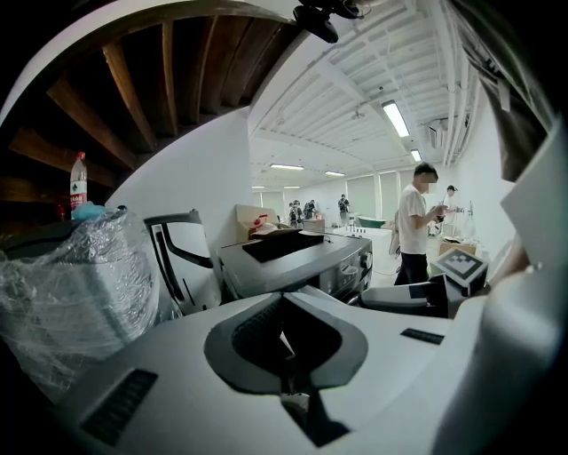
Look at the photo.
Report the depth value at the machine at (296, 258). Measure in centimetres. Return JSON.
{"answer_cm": 45.6}
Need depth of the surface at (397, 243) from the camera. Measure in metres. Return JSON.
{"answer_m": 1.663}
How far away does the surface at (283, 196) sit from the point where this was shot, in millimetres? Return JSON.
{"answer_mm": 6158}
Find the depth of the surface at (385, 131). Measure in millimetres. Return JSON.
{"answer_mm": 2181}
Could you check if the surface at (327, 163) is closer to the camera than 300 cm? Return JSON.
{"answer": false}
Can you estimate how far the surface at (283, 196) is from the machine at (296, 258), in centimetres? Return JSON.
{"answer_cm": 591.9}
